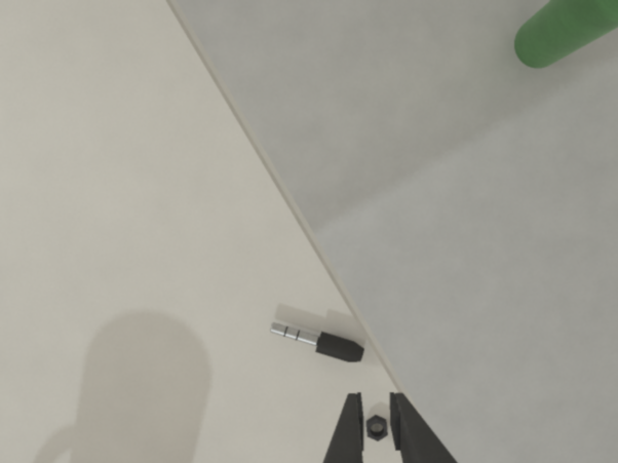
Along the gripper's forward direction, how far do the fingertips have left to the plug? about 0.164 m
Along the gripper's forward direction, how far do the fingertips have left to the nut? about 0.169 m
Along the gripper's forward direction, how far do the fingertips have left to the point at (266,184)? about 0.178 m
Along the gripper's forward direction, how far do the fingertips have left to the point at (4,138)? about 0.183 m
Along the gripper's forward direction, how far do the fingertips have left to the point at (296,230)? about 0.178 m
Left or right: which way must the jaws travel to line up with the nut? right
